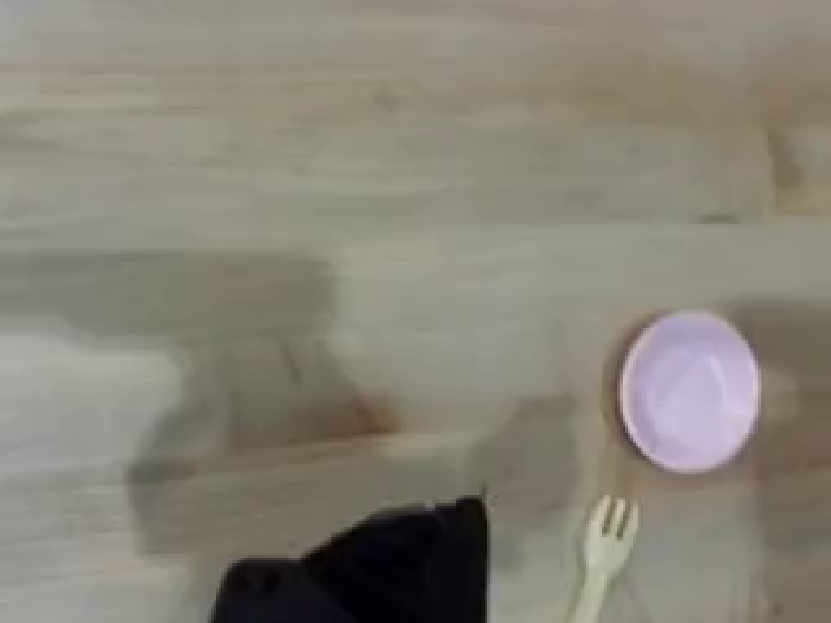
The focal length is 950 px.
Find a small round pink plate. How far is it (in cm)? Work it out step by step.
Pixel: (691, 366)
Edges: (690, 311), (690, 473)
Span in pixels = 473 - 311 = 162 px
Actual span ≈ 7.9 cm
Distance from the camera = focal length × actual span / span in pixels = 950 × 7.9 / 162 = 46.3 cm
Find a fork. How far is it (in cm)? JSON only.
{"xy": [616, 517], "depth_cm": 46.6}
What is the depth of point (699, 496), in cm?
48.4
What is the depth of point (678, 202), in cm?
46.8
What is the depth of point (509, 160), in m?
0.435
